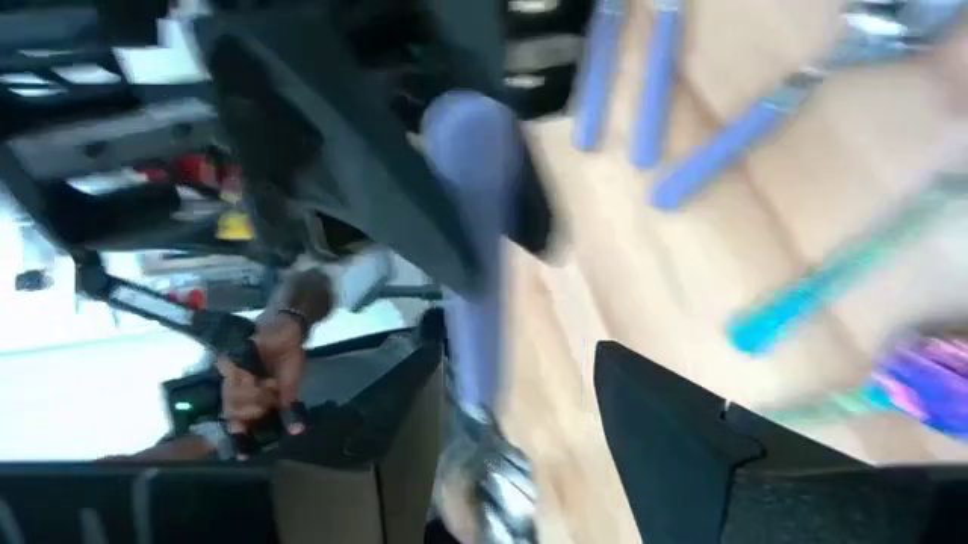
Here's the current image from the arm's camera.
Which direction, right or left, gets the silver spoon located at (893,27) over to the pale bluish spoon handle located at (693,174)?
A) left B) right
A
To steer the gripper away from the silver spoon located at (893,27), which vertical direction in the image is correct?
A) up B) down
B
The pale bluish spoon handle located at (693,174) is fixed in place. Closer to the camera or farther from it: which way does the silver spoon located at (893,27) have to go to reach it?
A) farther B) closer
A
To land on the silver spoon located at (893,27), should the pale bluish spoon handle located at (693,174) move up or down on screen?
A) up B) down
A
